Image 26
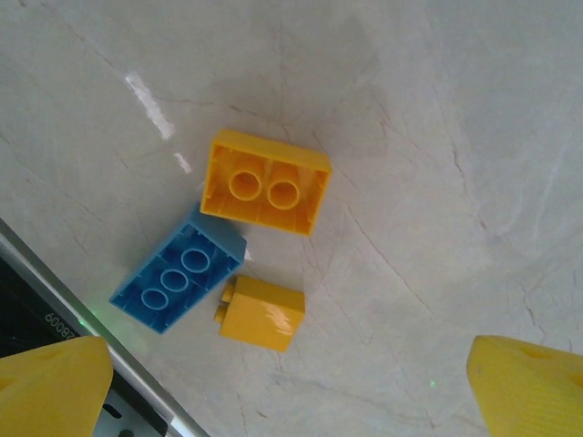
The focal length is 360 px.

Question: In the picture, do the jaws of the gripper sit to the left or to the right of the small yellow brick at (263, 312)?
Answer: right

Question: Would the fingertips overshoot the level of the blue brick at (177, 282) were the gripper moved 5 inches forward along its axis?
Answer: yes

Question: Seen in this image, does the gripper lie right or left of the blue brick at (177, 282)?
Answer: right

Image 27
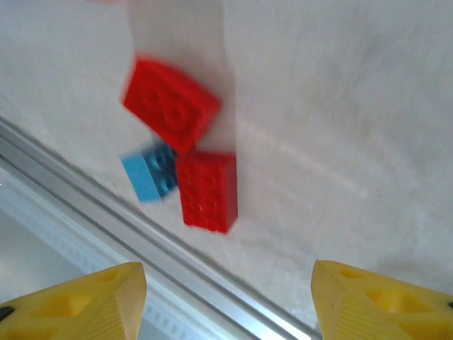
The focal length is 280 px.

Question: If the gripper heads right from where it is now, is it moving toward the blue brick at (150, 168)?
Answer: no

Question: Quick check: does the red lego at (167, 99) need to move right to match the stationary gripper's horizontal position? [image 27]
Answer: yes

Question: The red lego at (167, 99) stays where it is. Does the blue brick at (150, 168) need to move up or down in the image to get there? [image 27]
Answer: up

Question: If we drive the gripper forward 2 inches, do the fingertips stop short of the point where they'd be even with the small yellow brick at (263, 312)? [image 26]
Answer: yes

